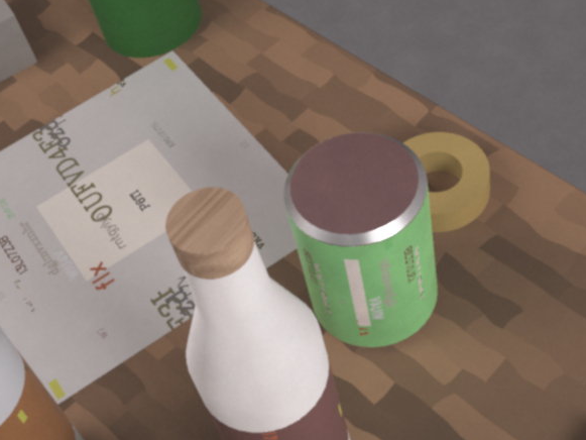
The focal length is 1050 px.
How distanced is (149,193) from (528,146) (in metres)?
1.076

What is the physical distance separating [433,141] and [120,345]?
0.232m

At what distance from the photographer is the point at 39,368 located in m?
0.630

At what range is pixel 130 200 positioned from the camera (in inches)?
27.48

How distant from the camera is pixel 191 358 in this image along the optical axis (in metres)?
0.446

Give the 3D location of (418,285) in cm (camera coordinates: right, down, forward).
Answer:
(6.7, 3.5, 56.7)

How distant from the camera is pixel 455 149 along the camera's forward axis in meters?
0.655

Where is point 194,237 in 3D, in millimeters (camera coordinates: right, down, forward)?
(-36, 6, 378)

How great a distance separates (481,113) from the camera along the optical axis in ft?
5.640

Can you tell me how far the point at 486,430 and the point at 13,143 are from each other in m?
0.393

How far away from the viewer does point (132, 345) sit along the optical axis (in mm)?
630

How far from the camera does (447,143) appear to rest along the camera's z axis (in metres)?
0.659

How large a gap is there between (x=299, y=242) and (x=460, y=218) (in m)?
0.133

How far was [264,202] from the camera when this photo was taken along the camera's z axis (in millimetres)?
679

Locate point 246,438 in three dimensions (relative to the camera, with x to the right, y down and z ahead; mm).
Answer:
(-21, 97, 464)

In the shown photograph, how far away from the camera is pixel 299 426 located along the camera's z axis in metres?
0.461
